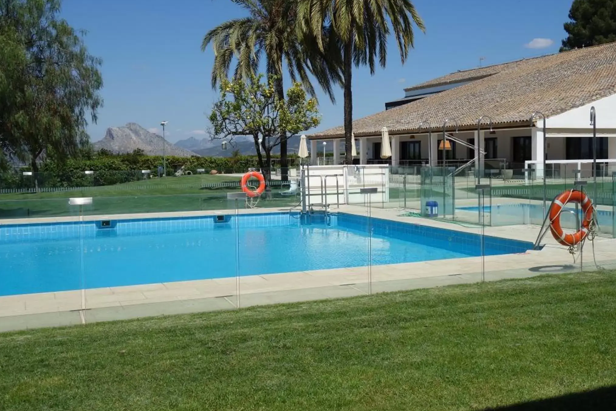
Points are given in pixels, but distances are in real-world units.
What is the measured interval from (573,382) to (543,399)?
0.45m

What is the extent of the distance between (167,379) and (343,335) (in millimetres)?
1827

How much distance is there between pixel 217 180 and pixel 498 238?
14.6m

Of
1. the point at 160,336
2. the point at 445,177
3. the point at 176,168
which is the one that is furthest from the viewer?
the point at 176,168

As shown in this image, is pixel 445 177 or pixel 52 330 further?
pixel 445 177

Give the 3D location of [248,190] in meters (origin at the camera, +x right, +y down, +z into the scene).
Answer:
(-1.99, -0.51, 23.47)

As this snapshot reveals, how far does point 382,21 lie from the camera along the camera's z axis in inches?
985

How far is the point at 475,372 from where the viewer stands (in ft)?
17.3

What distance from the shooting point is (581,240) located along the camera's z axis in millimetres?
10522

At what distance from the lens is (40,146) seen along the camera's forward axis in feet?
72.9

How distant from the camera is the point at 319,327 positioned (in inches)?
273

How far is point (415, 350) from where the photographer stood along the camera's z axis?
593 centimetres

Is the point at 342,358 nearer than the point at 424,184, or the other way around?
the point at 342,358

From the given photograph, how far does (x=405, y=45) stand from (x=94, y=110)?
11.5m

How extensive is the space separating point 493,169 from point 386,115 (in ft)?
84.5

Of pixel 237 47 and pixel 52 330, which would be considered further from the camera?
pixel 237 47

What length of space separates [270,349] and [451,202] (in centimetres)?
1224

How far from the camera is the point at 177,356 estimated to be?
6009 mm

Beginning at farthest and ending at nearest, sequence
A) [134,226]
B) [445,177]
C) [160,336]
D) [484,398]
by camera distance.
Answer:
[445,177]
[134,226]
[160,336]
[484,398]

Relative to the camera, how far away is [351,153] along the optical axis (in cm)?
2662

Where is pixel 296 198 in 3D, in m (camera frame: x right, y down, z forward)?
(-0.31, -0.18, 18.47)

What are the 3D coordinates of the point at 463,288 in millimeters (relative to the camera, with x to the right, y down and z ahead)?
(1988, 1067, 8924)

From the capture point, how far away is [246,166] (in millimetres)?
33963
